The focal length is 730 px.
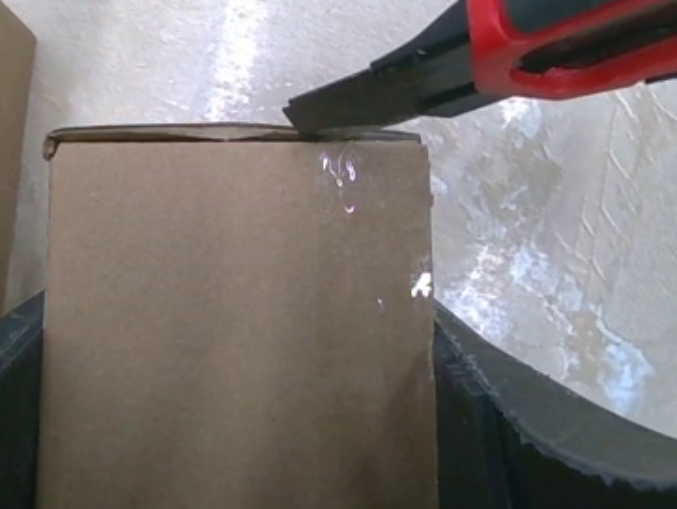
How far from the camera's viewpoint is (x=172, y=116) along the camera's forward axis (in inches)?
8.35

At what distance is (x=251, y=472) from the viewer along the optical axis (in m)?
0.111

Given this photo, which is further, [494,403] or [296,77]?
[296,77]

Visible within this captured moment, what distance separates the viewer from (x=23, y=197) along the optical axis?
0.683ft

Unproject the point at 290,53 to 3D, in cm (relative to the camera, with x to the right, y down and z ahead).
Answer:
(-1.4, -6.1, 21.5)

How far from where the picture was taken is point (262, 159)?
0.371 ft

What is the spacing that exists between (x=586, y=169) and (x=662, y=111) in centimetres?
3.0

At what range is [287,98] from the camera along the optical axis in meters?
0.215

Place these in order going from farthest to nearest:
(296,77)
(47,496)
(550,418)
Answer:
(296,77) > (47,496) > (550,418)

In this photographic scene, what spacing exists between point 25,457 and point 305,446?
42 mm

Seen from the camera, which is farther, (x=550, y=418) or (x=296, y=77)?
(x=296, y=77)

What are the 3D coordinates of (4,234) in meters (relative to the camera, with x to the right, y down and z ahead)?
(-0.096, -0.005, 0.202)

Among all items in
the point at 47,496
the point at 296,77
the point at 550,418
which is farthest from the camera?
the point at 296,77

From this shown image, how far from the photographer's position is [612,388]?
22.2 cm

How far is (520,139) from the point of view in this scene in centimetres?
22.1

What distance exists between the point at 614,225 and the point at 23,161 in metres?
0.177

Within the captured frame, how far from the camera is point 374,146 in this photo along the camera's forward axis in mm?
114

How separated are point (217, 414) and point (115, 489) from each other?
19 mm

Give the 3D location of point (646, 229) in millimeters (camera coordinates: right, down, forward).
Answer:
(91, -8, 224)

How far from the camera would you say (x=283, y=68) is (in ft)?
0.706

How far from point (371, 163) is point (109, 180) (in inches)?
1.62
